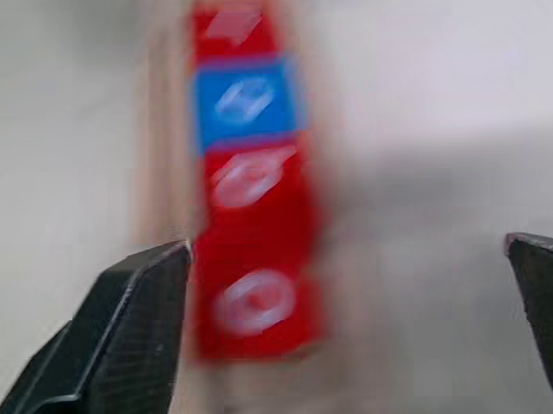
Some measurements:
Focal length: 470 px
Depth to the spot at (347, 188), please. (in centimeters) about 14.1 cm
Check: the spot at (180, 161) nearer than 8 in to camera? yes
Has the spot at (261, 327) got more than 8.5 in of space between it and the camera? no
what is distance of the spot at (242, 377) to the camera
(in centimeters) about 11.4 cm
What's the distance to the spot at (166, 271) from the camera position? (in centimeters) about 8.6 cm
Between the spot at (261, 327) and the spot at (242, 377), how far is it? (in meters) about 0.013 m
